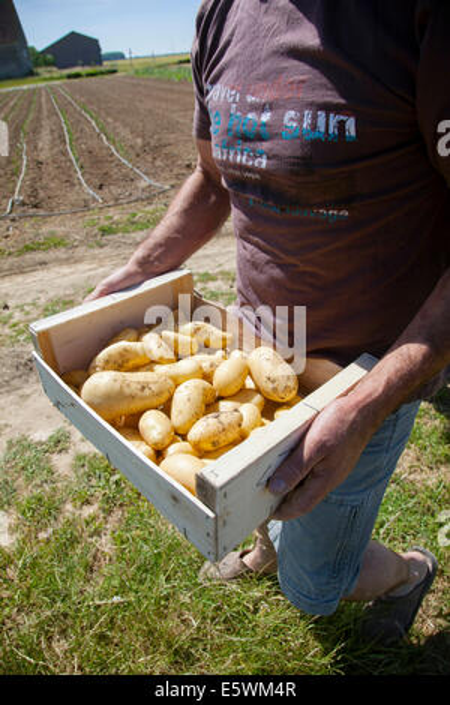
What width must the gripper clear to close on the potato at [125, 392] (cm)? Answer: 6.3 cm
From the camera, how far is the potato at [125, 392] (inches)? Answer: 35.3 in
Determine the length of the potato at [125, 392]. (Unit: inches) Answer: 5.5 in
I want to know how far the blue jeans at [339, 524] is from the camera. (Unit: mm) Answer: 954 mm
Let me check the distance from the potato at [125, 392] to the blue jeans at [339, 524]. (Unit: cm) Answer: 39.9 cm
